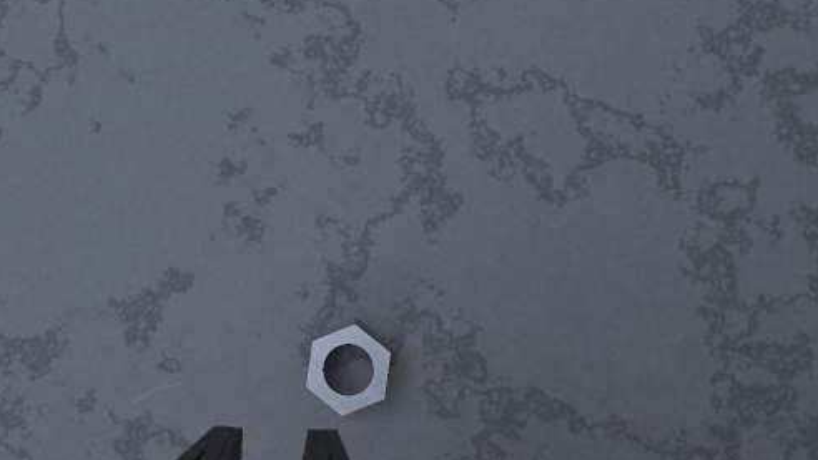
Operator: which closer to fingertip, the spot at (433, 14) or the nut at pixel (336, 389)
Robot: The nut at pixel (336, 389).
